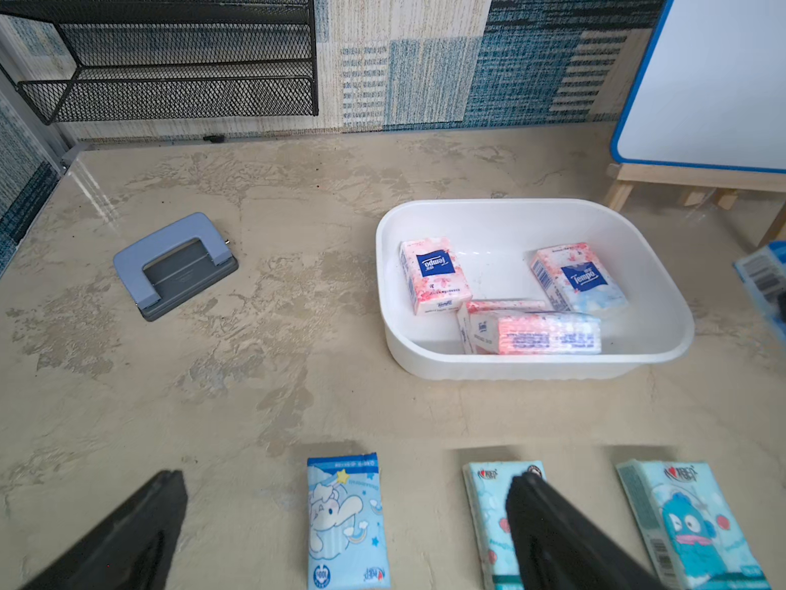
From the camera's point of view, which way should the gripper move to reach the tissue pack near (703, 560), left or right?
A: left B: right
B
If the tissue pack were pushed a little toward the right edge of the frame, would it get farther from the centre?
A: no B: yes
B
